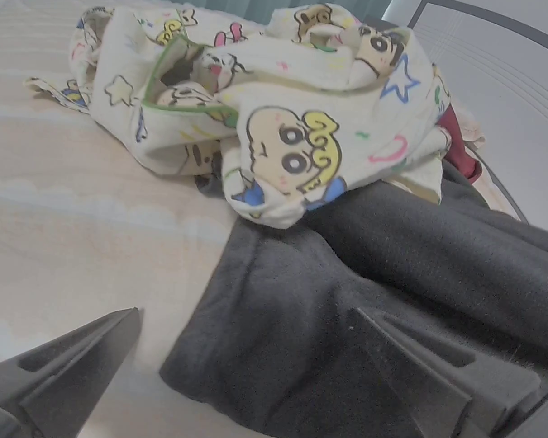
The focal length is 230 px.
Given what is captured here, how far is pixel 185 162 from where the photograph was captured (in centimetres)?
12.1

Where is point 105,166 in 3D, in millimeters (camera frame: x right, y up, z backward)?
(-105, 32, -122)

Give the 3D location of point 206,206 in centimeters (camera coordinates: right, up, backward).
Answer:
(-4.0, 0.7, -13.4)

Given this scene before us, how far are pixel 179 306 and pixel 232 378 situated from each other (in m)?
0.039

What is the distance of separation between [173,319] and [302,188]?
79 millimetres

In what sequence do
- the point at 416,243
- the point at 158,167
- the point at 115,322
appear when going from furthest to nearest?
1. the point at 158,167
2. the point at 416,243
3. the point at 115,322

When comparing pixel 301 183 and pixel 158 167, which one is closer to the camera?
pixel 301 183

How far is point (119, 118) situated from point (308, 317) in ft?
0.497

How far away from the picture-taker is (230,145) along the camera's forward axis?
0.106 m

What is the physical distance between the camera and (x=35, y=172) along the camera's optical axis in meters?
0.097

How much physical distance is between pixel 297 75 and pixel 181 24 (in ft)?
0.459

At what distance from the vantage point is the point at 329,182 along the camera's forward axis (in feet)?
0.313

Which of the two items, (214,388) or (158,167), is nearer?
(214,388)

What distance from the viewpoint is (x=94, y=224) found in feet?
0.329

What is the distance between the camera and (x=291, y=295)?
96 mm

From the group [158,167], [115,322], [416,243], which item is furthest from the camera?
[158,167]

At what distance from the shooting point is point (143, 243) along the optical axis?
0.106 m

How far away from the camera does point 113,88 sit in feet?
0.377

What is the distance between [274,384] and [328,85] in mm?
140

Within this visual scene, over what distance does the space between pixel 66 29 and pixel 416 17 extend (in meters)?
1.283

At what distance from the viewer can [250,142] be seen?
0.095 meters

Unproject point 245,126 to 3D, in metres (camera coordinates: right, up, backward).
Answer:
(-0.012, 0.040, -0.097)
